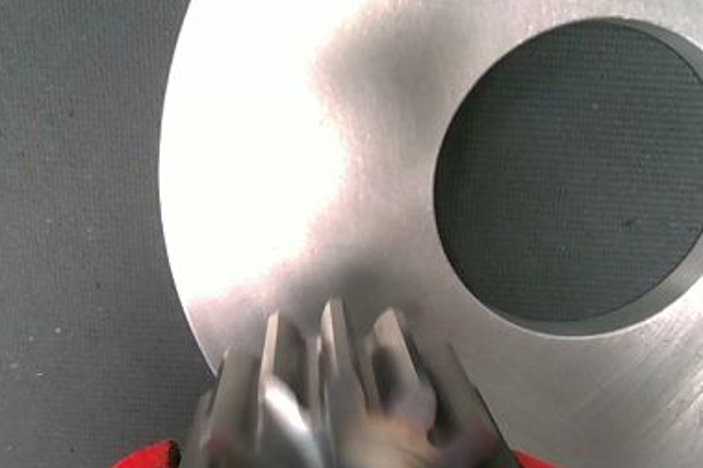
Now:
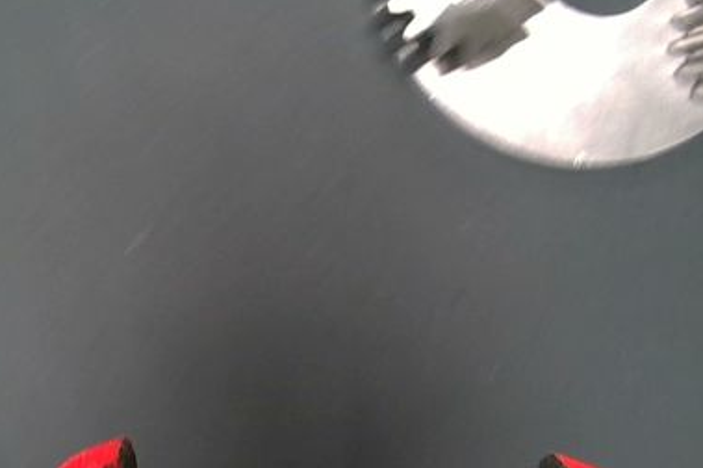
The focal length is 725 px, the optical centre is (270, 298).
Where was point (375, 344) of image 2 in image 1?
out of view
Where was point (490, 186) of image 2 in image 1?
out of view
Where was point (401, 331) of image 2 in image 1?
out of view
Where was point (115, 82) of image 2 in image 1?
out of view
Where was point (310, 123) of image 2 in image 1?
out of view
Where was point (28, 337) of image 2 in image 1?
out of view
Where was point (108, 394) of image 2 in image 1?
out of view
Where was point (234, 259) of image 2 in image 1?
out of view
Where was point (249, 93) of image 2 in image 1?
out of view
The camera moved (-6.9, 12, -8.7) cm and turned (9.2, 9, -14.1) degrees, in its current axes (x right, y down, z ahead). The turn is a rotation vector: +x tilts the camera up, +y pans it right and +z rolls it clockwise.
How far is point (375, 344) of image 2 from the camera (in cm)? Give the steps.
In image 1: out of view, so can't triangulate
Depth by eye ≈ 22.5 cm
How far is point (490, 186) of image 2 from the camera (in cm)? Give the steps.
In image 1: out of view, so can't triangulate
Depth by eye ≈ 22.1 cm
